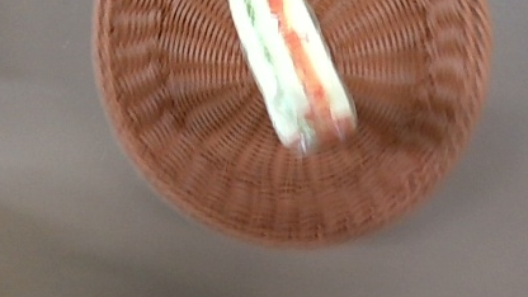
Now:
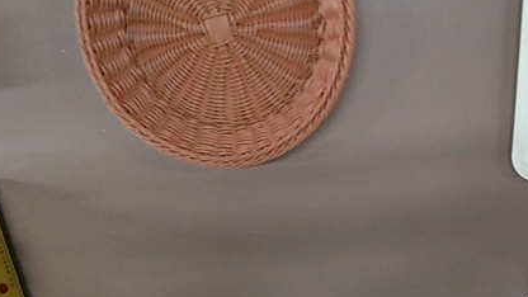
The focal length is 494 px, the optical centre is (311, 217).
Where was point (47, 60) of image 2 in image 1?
[41, 52]
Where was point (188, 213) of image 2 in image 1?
[195, 275]
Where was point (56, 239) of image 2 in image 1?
[16, 274]
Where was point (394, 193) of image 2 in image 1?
out of view
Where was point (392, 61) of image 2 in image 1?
[500, 148]
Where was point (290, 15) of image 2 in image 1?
[387, 66]
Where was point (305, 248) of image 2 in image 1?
out of view
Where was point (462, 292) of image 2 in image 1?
out of view
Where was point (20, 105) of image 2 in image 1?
out of view
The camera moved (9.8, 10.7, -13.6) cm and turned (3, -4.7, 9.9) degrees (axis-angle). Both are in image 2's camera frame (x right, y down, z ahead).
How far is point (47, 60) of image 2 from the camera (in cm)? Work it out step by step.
In image 1: (41, 52)
Lens distortion: small
Without the rotation = (41, 52) rotated by (-3, 4.7, -9.9) degrees = (74, 129)
Shift in y = 129 − 60 = 69 px
Pixels from centre = 129 − 217 = -88 px
Depth = (focal length × move down − pixels from centre × move ahead) ÷ shift = (494 × 10.7 − (-88) × (-13.6)) ÷ 69 = (5285.8 − 1196.8) ÷ 69 = 4089 ÷ 69 = 59.3 cm
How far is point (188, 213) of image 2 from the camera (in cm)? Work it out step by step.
In image 1: (195, 275)
Lens distortion: small
Without the rotation = (195, 275) rotated by (-3, 4.7, -9.9) degrees = (250, 316)
Shift in y = 316 − 213 = 103 px
Pixels from centre = 316 − 217 = 99 px
Depth = (focal length × move down − pixels from centre × move ahead) ÷ shift = (494 × 10.7 − 99 × (-13.6)) ÷ 103 = (5285.8 − (-1346.4)) ÷ 103 = 6632.2 ÷ 103 = 64.4 cm
